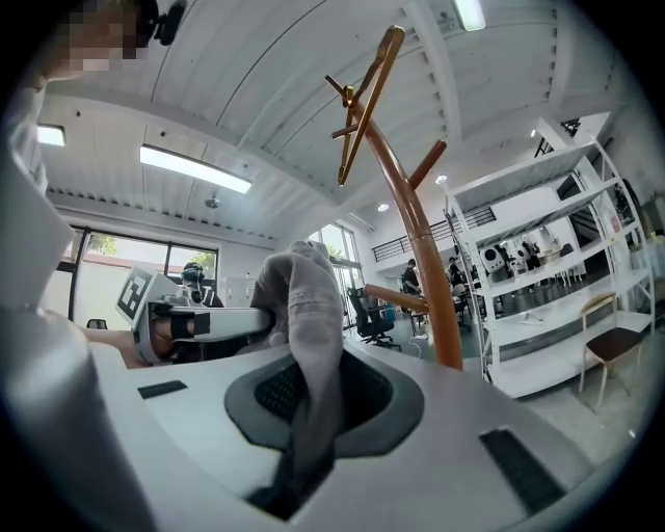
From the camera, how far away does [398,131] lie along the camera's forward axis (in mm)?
1469

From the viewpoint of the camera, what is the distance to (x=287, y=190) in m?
2.225

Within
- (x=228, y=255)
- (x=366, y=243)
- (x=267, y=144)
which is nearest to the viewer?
(x=267, y=144)

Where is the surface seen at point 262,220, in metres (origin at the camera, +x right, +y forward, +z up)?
(-1.332, 2.857, 0.839)

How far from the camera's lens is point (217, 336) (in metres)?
0.116

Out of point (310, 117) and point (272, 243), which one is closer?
point (310, 117)

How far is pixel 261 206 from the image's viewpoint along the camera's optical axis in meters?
2.447

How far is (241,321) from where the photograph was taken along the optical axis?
5.26 inches

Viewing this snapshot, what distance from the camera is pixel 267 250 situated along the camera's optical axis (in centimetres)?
356.4

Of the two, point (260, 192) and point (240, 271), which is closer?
point (260, 192)

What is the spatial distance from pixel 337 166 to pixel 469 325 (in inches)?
135.36

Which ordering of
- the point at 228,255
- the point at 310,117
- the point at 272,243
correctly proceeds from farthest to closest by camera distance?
the point at 272,243, the point at 228,255, the point at 310,117

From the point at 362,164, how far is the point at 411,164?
0.720 metres

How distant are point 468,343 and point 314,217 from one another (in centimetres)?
316.7

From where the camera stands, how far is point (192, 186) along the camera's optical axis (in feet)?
5.352

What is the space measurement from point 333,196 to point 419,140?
1.494 metres

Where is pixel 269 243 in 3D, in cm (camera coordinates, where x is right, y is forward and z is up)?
(-144.3, 354.5, 47.8)

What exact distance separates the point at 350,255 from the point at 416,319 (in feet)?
11.262

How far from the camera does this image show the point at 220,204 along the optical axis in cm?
214.4

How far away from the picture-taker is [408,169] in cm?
189.9

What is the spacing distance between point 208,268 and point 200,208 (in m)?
1.234

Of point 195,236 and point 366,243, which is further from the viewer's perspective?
point 366,243

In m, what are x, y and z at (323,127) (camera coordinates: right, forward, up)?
(-0.078, 1.370, 1.464)
